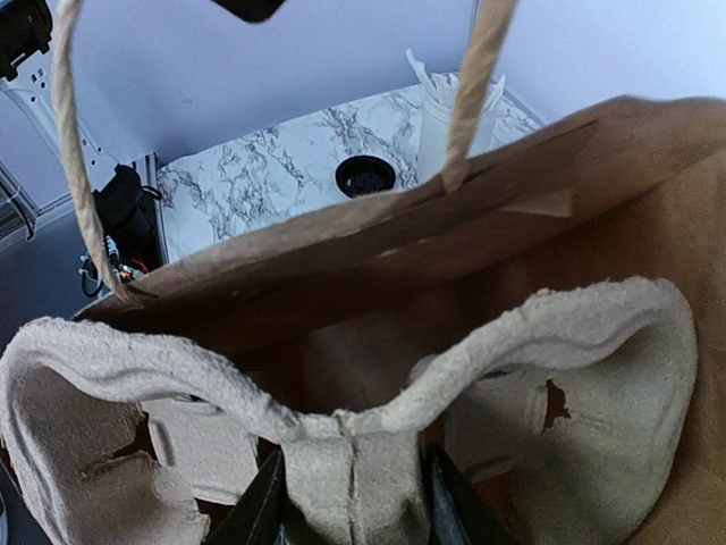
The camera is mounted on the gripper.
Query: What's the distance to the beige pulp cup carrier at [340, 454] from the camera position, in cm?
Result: 6.6 cm
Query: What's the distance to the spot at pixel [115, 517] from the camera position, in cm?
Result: 9.8 cm
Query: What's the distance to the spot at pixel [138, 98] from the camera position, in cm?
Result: 57.6 cm
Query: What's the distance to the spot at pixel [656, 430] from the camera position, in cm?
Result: 8.7 cm
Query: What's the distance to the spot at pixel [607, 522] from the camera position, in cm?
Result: 9.1 cm
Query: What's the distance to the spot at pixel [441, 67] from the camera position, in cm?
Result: 80.6 cm
